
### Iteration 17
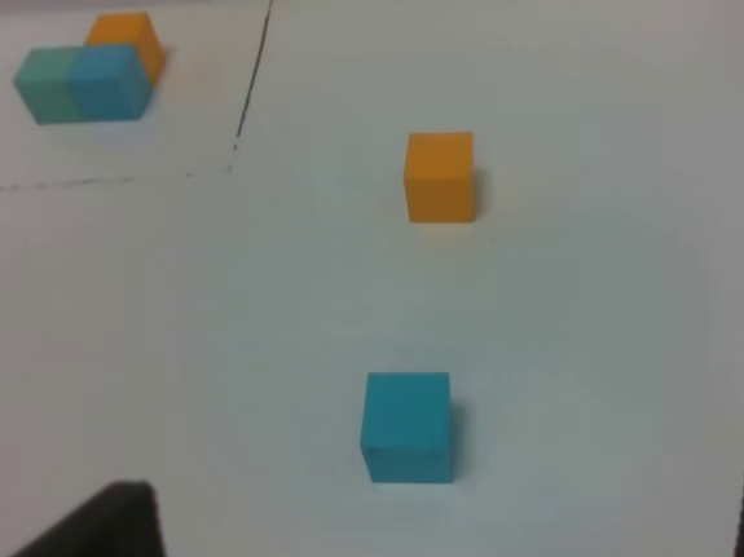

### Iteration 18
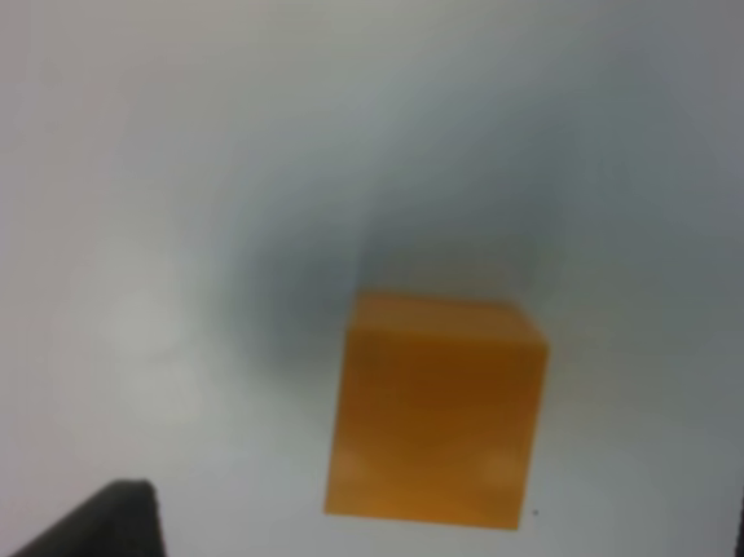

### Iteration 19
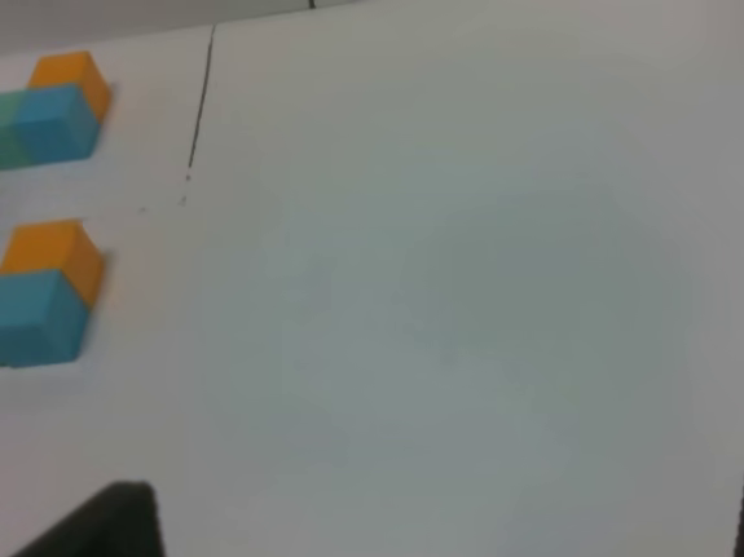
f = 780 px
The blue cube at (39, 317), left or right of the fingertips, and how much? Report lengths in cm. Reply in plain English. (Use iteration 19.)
For the fingers to line up with the blue cube at (39, 317), the hand should shift 19.4 cm to the left.
